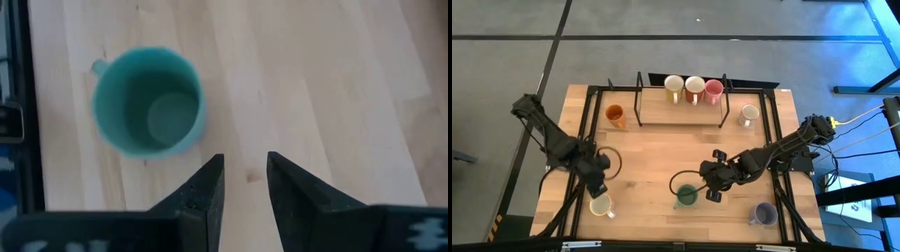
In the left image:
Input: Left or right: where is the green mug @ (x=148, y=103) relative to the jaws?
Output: Left.
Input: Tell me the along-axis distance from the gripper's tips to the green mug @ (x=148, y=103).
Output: 154 mm.
